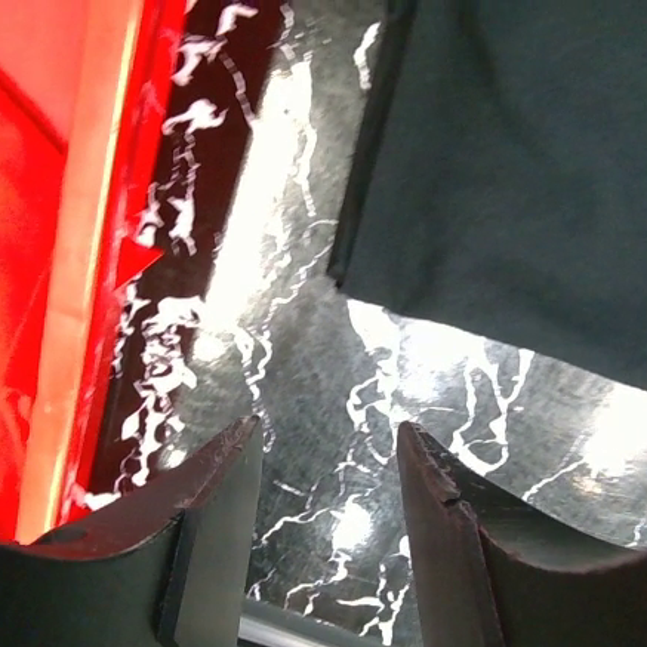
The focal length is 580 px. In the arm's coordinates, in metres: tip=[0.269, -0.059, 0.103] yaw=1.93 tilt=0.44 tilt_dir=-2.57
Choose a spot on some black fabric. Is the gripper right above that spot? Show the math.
Black fabric: at (582, 178)
Spot straight below the gripper: (355, 310)
Gap right in the image ≈ 0.079 m
Gap up in the image ≈ 0.055 m
Image right, in the arm's axes = (cos(yaw), sin(yaw)) = (cos(1.93), sin(1.93)) = (-0.352, 0.936)
Image up, in the arm's axes = (-sin(yaw), cos(yaw)) = (-0.936, -0.352)
Move = gap right × image right + gap up × image up = 0.079 × (-0.352, 0.936) + 0.055 × (-0.936, -0.352) = (-0.079, 0.055) m
Target = tip + move = (0.269, -0.059) + (-0.079, 0.055) = (0.190, -0.004) m
Length of the move = √((-0.079)² + 0.055²) = 0.096 m
Lined up (within 0.02 m)? 0.096 ≥ 0.02, so no
